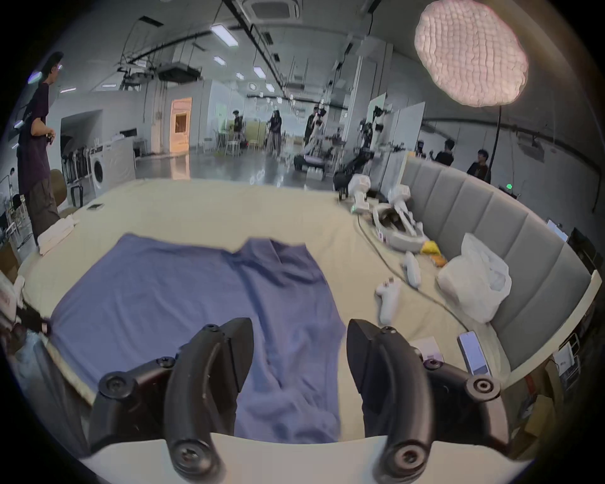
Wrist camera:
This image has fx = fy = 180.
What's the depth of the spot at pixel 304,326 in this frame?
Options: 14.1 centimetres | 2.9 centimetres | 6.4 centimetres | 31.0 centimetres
31.0 centimetres
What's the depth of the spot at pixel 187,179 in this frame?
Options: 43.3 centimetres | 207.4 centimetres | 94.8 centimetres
94.8 centimetres
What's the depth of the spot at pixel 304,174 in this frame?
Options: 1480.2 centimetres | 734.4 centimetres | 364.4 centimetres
364.4 centimetres
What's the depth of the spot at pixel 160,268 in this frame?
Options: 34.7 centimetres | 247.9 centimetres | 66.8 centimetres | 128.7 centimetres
34.7 centimetres
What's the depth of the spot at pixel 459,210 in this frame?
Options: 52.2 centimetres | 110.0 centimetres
52.2 centimetres
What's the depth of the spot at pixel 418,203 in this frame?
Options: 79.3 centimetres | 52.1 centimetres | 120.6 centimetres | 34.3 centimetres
79.3 centimetres
